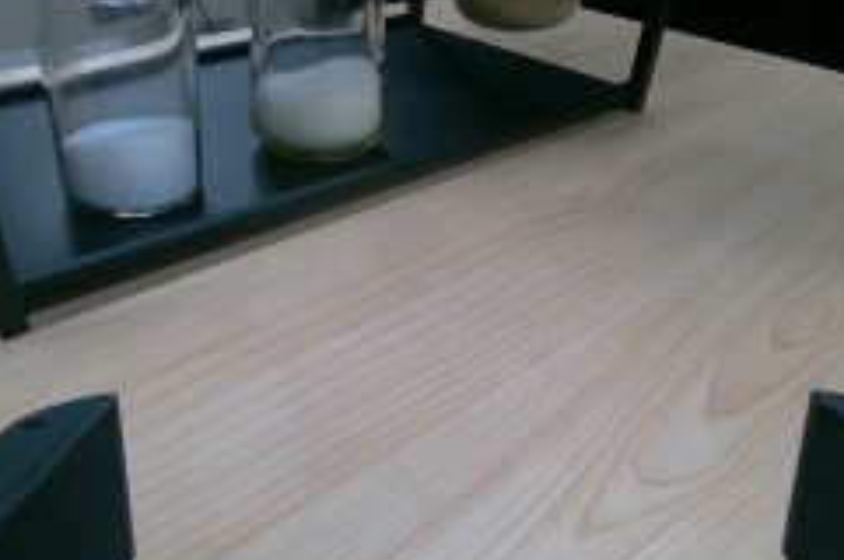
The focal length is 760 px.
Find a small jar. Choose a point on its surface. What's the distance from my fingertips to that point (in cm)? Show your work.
Where the fingertips would meet: at (444, 426), depth ≈ 11.2 cm
Small jar: at (120, 68), depth ≈ 28.3 cm
Forward = object depth − fingertip depth = 28.3 − 11.2 = 17.1 cm
Right of the fingertips ≈ -10.4 cm
Down from the fingertips ≈ -12.4 cm
Total distance = √(forward² + right² + down²) = √(17.1² + (-10.4)² + (-12.4)²) = 23.5 cm
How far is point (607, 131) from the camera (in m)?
0.450
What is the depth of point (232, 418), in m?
0.233
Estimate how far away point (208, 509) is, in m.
0.204
